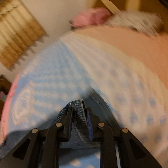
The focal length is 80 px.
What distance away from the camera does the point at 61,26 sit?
1.59m

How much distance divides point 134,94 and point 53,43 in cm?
132.8

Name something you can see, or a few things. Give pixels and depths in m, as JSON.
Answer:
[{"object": "pants", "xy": [78, 107], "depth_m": 0.116}]

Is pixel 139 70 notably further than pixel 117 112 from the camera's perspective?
Yes

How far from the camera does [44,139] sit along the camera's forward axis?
5.5cm

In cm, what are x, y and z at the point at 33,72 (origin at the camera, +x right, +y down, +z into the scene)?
(-51.2, -12.6, 68.6)

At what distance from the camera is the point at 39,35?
1452 millimetres

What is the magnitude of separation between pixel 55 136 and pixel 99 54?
43.3 centimetres

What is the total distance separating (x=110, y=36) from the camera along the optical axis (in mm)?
492

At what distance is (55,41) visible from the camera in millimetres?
1140

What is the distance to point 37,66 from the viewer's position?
735mm

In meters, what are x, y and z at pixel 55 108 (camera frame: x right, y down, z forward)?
(-0.121, 0.103, 0.314)

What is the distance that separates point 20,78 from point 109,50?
1.05m

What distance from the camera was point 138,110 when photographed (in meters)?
0.18

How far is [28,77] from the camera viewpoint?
2.243 ft

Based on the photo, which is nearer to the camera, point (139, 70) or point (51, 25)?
point (139, 70)

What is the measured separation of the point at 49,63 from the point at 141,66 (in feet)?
2.16

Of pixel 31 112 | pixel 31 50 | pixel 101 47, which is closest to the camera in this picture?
pixel 31 112
